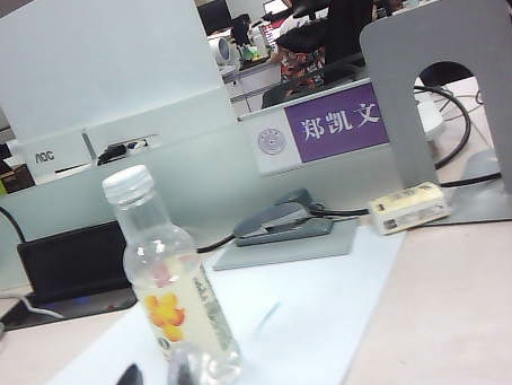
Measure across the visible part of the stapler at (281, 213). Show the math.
Real size ≈ 5.5 cm
Endpoints: (279, 198), (285, 240)
Apparent size = sqrt((285 - 279)^2 + (240 - 198)^2) = 42 px
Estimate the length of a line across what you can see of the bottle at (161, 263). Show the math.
Real size ≈ 15.8 cm
Endpoints: (122, 170), (197, 346)
Apparent size = sqrt((197 - 122)^2 + (346 - 170)^2) = 191 px
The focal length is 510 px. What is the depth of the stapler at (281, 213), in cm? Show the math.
Depth = focal length * real size / apparent size = 510 * 5.5 / 42 = 66.8 cm
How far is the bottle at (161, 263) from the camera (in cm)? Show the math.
Depth = focal length * real size / apparent size = 510 * 15.8 / 191 = 42.2 cm
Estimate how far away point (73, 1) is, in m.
0.881
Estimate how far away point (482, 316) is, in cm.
40.9
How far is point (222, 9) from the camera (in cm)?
512.8
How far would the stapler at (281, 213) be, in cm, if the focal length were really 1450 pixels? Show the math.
Depth = focal length * real size / apparent size = 1450 * 5.5 / 42 = 189.9 cm
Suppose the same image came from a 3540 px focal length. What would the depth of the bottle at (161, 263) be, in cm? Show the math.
Depth = focal length * real size / apparent size = 3540 * 15.8 / 191 = 292.8 cm
